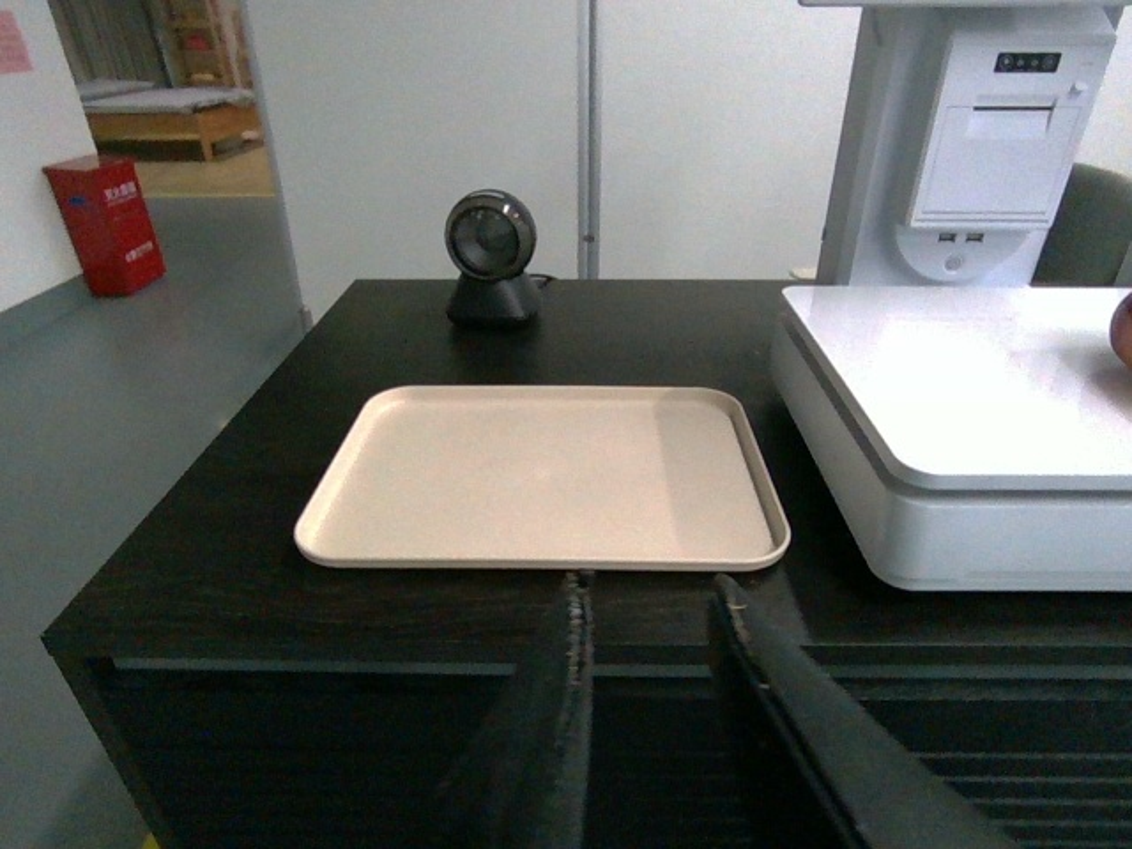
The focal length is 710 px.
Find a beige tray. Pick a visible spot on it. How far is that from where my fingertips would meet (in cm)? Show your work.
Where the fingertips would meet: pixel (645, 600), depth ≈ 10.0 cm
Beige tray: pixel (446, 476), depth ≈ 50.1 cm
Ahead = object depth - fingertip depth = 50.1 - 10.0 = 40.1 cm
Right of the fingertips ≈ -10.5 cm
Down from the fingertips ≈ 0.4 cm
Total distance = √(ahead² + right² + down²) = √(40.1² + (-10.5)² + 0.4²) = 41.5 cm
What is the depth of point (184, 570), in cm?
42.2
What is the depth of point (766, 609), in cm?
39.0
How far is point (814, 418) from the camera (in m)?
0.485
